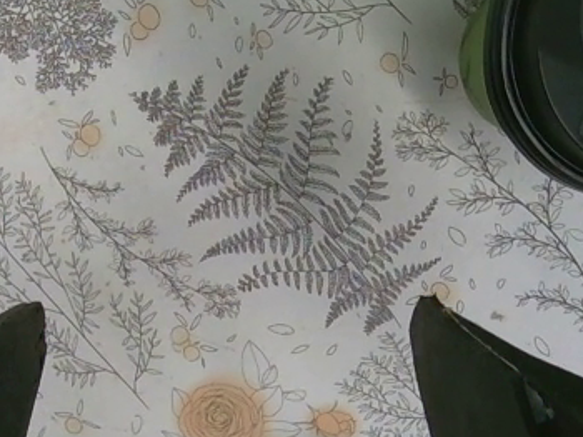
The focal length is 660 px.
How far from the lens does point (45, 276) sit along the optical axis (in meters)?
0.313

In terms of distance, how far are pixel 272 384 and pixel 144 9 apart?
18.7cm

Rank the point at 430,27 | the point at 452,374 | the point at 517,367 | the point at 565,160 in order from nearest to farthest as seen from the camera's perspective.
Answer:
the point at 517,367
the point at 452,374
the point at 565,160
the point at 430,27

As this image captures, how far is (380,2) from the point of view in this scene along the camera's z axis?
0.942ft

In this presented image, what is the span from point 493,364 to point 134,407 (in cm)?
25.6

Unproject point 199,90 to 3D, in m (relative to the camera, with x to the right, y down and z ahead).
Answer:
(-0.042, -0.058, 0.295)

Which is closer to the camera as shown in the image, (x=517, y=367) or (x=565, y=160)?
(x=517, y=367)

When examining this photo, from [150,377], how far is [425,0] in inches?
8.56

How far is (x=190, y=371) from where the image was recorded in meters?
0.321

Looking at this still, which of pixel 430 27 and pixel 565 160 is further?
pixel 430 27

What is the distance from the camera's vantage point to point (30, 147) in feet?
0.990

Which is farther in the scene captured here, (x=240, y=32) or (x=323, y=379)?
(x=323, y=379)

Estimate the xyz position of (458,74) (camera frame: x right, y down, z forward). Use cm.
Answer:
(7.2, -6.2, 29.2)

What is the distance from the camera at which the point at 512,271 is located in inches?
12.12

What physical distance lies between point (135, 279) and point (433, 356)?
205 millimetres

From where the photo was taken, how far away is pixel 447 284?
0.310 metres

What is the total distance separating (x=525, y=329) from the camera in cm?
31.3

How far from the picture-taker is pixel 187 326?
1.039 feet

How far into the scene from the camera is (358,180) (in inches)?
11.88

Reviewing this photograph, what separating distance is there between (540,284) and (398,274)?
6.4cm

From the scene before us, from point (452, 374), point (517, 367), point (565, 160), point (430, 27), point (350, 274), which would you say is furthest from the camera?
point (350, 274)

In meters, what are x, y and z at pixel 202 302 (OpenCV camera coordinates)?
(-0.043, 0.041, 0.314)
